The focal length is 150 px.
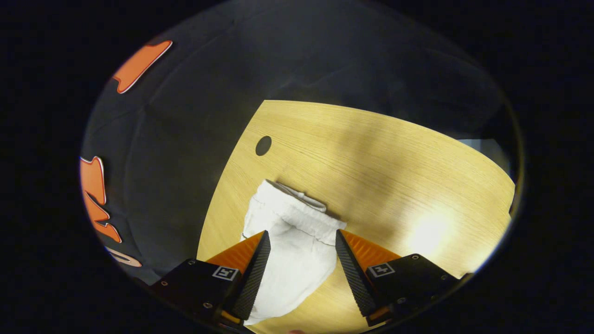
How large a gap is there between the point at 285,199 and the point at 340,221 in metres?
0.08

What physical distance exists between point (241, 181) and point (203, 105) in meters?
0.27

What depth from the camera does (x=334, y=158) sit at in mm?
224

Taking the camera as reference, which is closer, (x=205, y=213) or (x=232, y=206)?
(x=232, y=206)

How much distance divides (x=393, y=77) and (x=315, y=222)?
60.9 cm

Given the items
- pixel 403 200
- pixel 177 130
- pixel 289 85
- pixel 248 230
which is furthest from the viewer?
pixel 289 85

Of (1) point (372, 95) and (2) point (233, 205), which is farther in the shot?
(1) point (372, 95)

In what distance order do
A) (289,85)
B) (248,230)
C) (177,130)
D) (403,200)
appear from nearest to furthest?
1. (403,200)
2. (248,230)
3. (177,130)
4. (289,85)

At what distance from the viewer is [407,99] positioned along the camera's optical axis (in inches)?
17.11

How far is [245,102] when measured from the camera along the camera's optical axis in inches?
15.25

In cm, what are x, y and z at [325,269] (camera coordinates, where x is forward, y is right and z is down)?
(16.1, 3.8, 15.6)

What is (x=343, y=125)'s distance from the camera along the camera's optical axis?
0.23 m

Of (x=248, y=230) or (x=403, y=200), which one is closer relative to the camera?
(x=403, y=200)

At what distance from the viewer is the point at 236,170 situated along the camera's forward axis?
385 mm

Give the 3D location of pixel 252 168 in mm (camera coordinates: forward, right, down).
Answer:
(340, -108, -7)

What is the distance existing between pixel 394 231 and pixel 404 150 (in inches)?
4.73

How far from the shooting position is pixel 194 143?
340mm

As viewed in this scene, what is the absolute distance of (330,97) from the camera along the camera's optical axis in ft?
1.50

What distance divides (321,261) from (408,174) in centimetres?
17.6

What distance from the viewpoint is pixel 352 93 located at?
444 millimetres

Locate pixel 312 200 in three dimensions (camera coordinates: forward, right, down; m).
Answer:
(0.211, 0.021, 0.049)

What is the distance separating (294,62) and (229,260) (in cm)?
52.8

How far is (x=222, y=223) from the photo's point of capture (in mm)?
360
